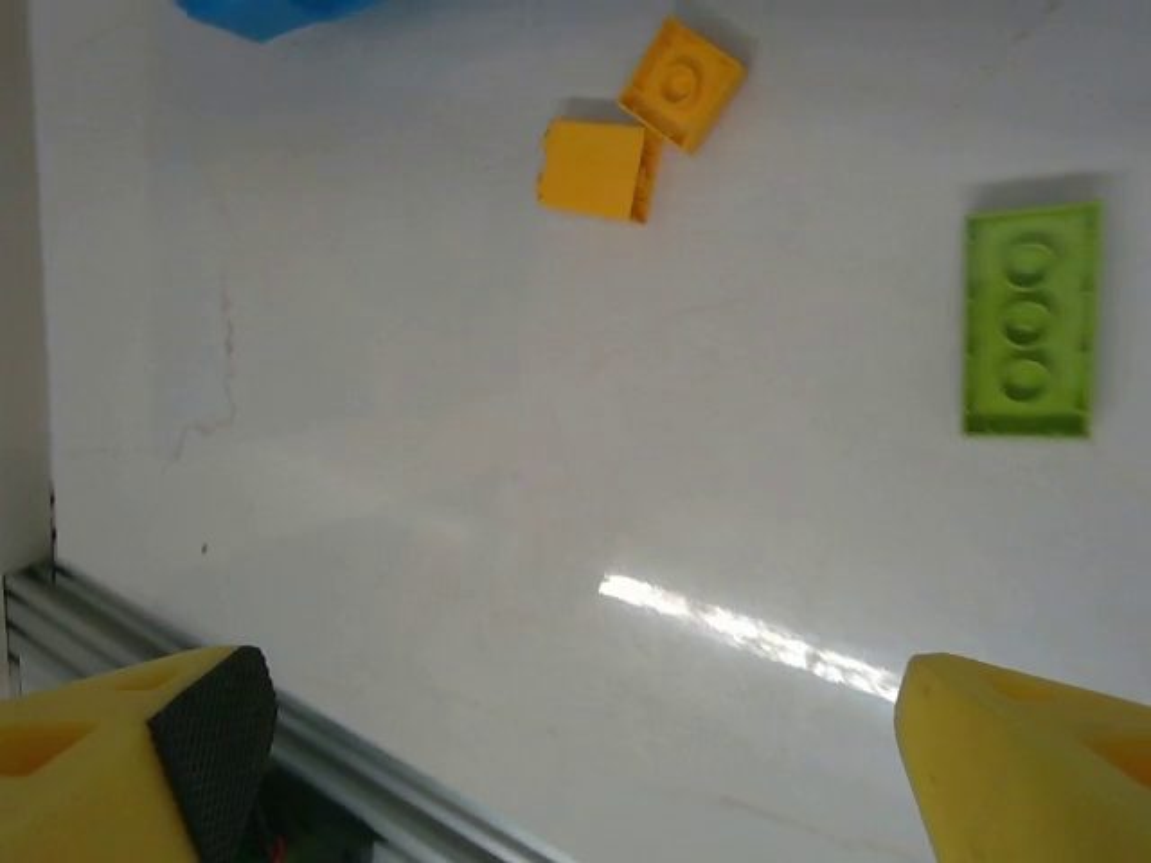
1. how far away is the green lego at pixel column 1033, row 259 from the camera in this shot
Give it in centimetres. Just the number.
19.4
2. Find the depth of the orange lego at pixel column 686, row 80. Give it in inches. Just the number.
9.2
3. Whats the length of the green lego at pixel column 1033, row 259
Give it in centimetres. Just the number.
6.3
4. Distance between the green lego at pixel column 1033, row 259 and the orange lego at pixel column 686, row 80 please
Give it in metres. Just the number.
0.120
